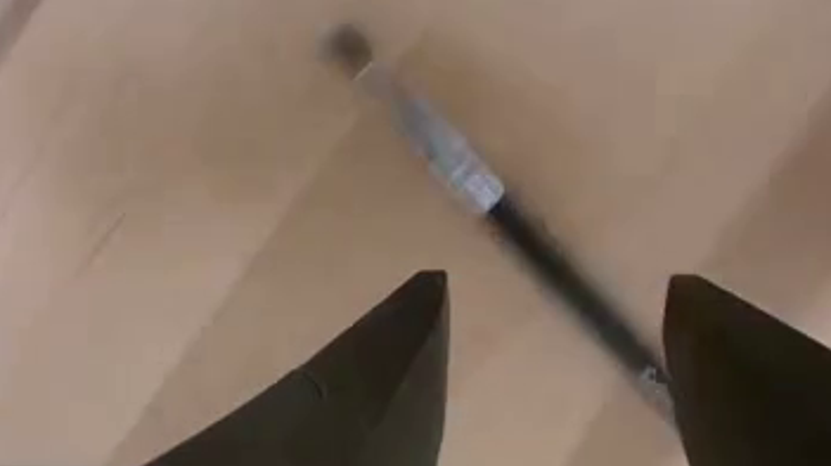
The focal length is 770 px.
Query: need to line the fingers up with the thin dark-handled paintbrush seen at (x=486, y=199), which way, left or right? Tell me briefly.
Result: It's left for the thin dark-handled paintbrush seen at (x=486, y=199).
Query: In this picture, how far from the camera is the thin dark-handled paintbrush seen at (x=486, y=199) (mm)? A rough figure will do. Tell me briefly.
Result: The thin dark-handled paintbrush seen at (x=486, y=199) sits about 133mm away.
Query: Tell me whether the hand should shift up or down, as the wrist camera sees it, to point at the thin dark-handled paintbrush seen at (x=486, y=199). Tell me briefly.
Result: The gripper should go up.
